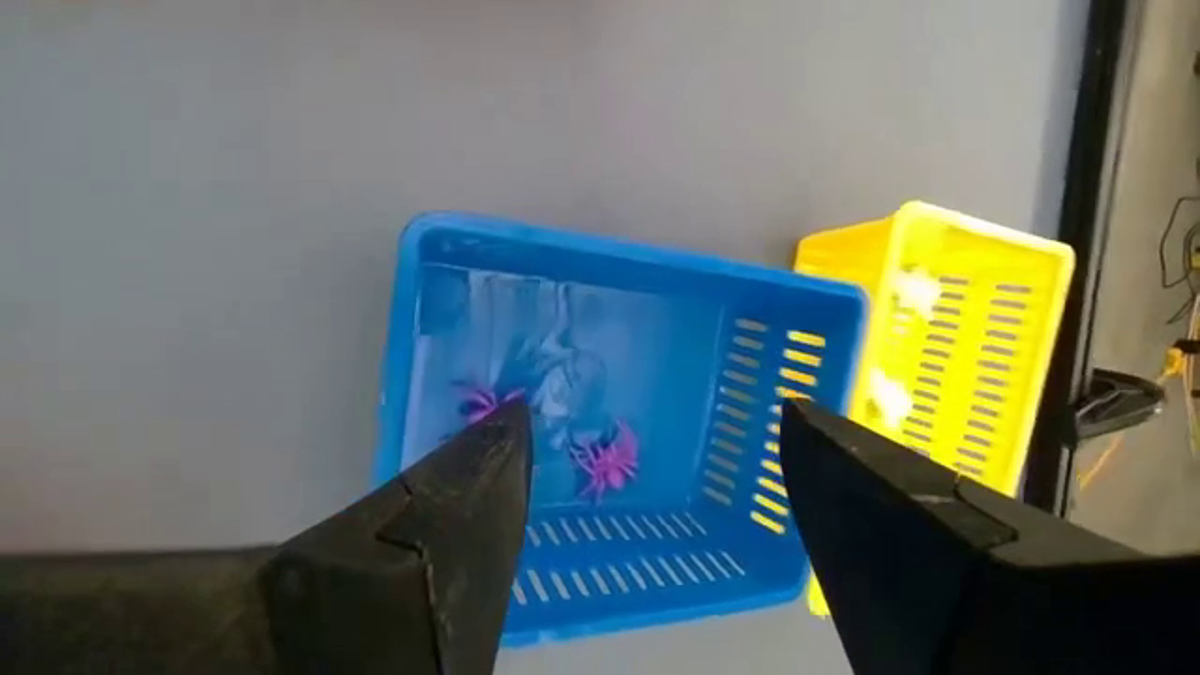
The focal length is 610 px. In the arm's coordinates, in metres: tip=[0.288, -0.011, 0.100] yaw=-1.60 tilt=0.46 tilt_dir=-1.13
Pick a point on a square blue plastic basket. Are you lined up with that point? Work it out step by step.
Square blue plastic basket: at (565, 357)
Spot straight below the gripper: (498, 342)
Gap right in the picture ≈ 0.024 m
Gap up in the picture ≈ -0.006 m
Picture right, in the arm's axes = (cos(yaw), sin(yaw)) = (cos(-1.60), sin(-1.60)) = (-0.029, -1.000)
Picture up, in the arm's axes = (-sin(yaw), cos(yaw)) = (1.000, -0.029)
Move = gap right * picture right + gap up * picture up = 0.024 * (-0.029, -1.000) + (-0.006) * (1.000, -0.029) = (-0.007, -0.024) m
Goal = tip + move = (0.288, -0.011) + (-0.007, -0.024) = (0.281, -0.035) m
Length of the move = sqrt((-0.007)^2 + (-0.024)^2) = 0.025 m
Lined up (within 0.02 m)? 0.025 >= 0.02, so no
